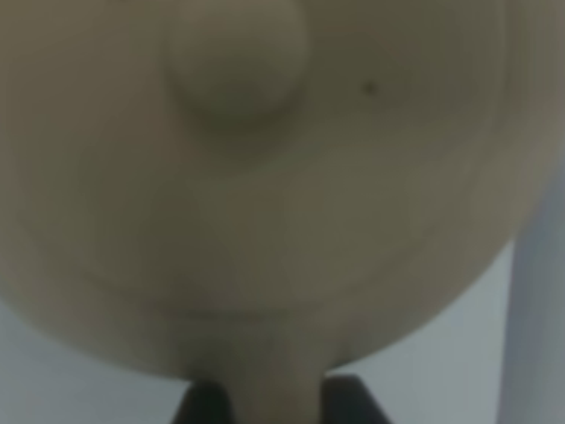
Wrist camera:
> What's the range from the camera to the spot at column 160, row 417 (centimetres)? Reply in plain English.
The camera sees the spot at column 160, row 417 at a depth of 25.0 centimetres.
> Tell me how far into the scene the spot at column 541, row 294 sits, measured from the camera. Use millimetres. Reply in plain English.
The depth of the spot at column 541, row 294 is 370 millimetres.
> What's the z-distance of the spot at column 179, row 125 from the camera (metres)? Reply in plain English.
The distance between the lens and the spot at column 179, row 125 is 0.143 metres.
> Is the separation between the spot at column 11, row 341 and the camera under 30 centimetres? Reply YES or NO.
YES.
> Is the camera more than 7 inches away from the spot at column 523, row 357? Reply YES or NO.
YES.
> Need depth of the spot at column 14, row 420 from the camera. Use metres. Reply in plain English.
Along the camera's viewing axis, the spot at column 14, row 420 is 0.222 metres out.
